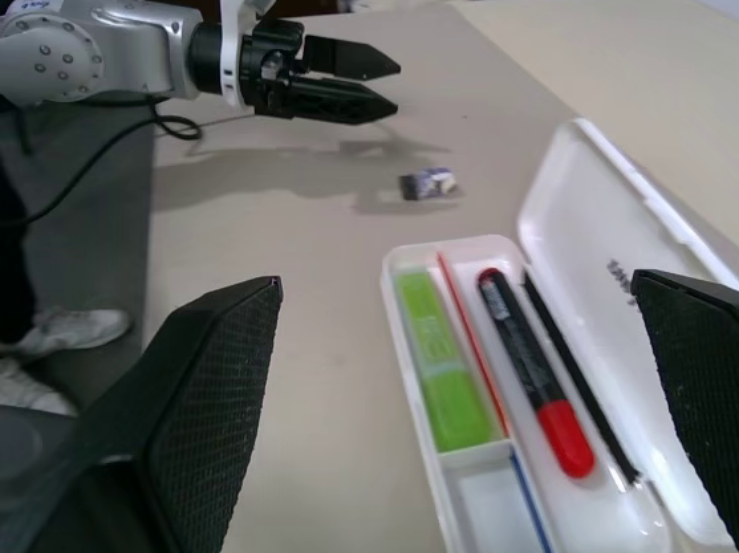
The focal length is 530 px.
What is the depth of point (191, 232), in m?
0.36
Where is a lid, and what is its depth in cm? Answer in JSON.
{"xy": [597, 223], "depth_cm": 27.0}
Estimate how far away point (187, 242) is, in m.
0.35
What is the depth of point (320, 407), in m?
0.26
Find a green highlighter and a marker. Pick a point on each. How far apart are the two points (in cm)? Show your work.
Green highlighter: pixel (458, 417), depth: about 24.5 cm
Marker: pixel (555, 415), depth: about 24.2 cm
Offset in the image plane: about 4.5 cm
Depth offset = 24.5 - 24.2 = 0.3 cm
Distance = sqrt(offset in the image plane^2 + depth offset^2) = sqrt(4.5^2 + 0.3^2) = 4.5 cm
